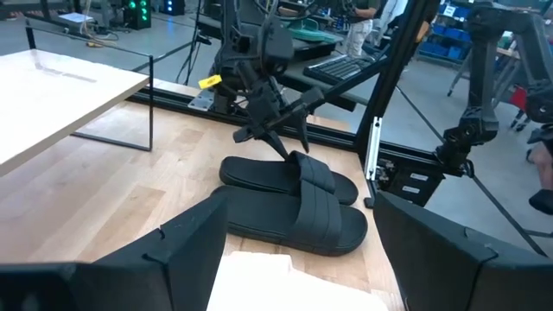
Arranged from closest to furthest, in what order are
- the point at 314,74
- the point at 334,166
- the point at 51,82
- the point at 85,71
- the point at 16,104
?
the point at 16,104 < the point at 51,82 < the point at 85,71 < the point at 334,166 < the point at 314,74

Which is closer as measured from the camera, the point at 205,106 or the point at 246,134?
the point at 246,134

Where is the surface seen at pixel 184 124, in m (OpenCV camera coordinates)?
(-0.224, -0.080, 0.665)

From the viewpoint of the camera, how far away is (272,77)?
47.3 centimetres

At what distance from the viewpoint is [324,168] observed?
507mm

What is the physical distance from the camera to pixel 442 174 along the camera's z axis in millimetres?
738

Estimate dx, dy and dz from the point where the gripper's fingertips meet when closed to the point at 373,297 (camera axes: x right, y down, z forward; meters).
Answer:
(0.103, 0.147, 0.222)

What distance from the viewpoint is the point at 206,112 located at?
709 millimetres

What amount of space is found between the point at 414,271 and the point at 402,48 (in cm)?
62.6

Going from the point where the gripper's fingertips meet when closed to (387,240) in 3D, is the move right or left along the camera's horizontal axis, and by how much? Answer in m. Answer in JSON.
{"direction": "right", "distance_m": 0.027}

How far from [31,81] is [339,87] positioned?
0.570 metres

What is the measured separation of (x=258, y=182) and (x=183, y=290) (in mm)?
409

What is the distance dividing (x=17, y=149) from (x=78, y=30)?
15.334 ft

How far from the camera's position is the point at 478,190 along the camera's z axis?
2399 mm

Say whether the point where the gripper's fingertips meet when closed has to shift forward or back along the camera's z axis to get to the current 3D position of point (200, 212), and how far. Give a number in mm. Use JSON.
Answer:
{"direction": "back", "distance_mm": 25}

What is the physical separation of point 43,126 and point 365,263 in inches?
17.20

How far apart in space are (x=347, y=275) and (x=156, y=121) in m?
0.525

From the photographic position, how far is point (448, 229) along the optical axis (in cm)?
7.3

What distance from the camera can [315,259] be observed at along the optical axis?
397 mm

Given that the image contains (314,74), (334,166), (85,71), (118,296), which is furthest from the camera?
(314,74)

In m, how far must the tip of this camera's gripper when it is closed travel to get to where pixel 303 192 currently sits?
0.316

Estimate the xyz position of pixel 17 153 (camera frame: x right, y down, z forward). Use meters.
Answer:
(-0.240, -0.005, 0.254)

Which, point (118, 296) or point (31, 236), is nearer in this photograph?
point (118, 296)

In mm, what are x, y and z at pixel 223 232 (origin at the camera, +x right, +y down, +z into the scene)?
(-19, 26, 97)

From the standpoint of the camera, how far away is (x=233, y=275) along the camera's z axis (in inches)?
11.61

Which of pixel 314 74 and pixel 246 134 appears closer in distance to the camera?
pixel 246 134

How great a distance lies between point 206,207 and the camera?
0.292 feet
